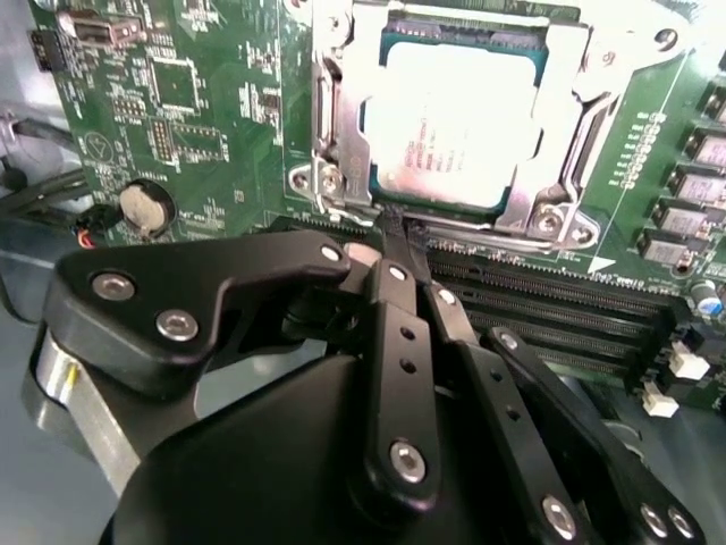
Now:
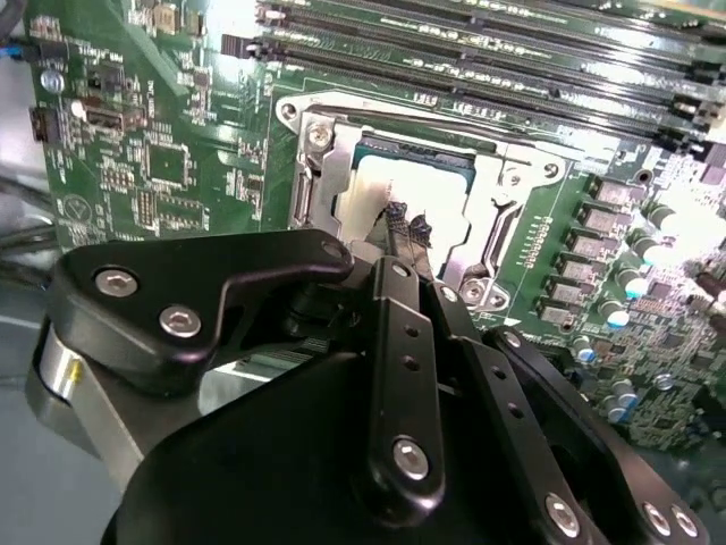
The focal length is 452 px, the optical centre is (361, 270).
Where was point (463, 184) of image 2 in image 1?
[531, 73]
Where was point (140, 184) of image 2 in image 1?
[152, 113]
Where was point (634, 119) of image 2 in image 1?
out of view
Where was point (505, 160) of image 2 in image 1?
[592, 31]
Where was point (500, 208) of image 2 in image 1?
[586, 104]
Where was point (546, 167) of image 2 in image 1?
[658, 36]
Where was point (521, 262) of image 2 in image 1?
[616, 181]
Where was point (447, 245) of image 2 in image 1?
[511, 161]
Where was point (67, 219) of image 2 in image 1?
[91, 159]
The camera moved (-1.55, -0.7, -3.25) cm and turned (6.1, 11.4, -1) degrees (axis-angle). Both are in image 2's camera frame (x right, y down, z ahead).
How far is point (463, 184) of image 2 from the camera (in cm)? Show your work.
Match in image 1: (531, 73)
Lens distortion: small
With the camera's turn undone = (531, 73) rotated by (-6.1, -11.4, 1) degrees = (433, 138)
Shift in y = 138 - 184 = -46 px
Pixels from centre = 138 - 270 = -132 px
Depth = (focal length * move down - pixels from centre * move ahead) / shift = (452 * (-0.7) - (-132) * (-3.25)) / (-46) = (-316.4 - 429) / (-46) = -745.4 / (-46) = 16.2 cm
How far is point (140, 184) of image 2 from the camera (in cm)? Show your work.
Match in image 1: (152, 113)
Lens distortion: small
With the camera's turn undone = (152, 113) rotated by (-6.1, -11.4, 1) degrees = (43, 145)
Shift in x = 43 - 140 = -97 px
Pixels from centre = 43 - 361 = -318 px
Depth = (focal length * move right - pixels from centre * move ahead) / shift = (452 * (-1.55) - (-318) * (-3.25)) / (-97) = (-700.6 - 1033.5) / (-97) = -1734.1 / (-97) = 17.9 cm
